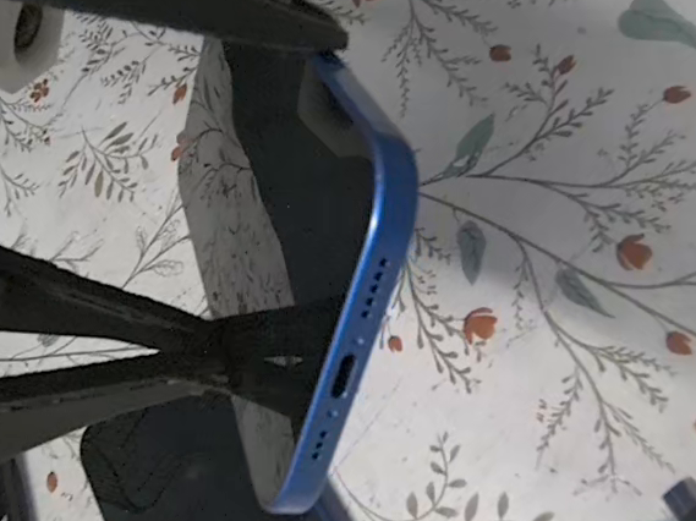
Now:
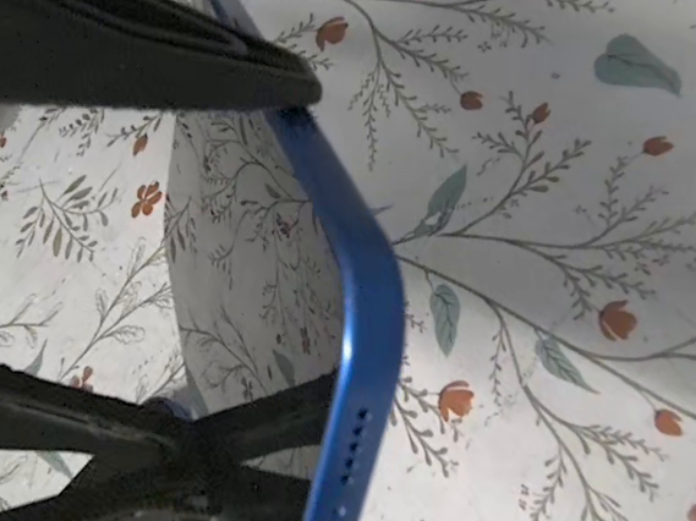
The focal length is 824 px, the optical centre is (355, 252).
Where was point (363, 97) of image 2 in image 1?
[397, 50]
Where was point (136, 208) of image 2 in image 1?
[175, 153]
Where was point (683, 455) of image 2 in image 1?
[691, 372]
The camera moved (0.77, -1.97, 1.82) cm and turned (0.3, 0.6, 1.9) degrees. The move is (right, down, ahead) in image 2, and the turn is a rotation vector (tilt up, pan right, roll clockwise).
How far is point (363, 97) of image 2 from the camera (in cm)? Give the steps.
Match in image 1: (397, 50)
Lens distortion: small, but non-square pixels can throw off triangulation
Depth by eye ≈ 32.2 cm
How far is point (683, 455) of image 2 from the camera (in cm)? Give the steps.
Match in image 1: (691, 372)
Lens distortion: small, but non-square pixels can throw off triangulation
Depth by eye ≈ 21.5 cm
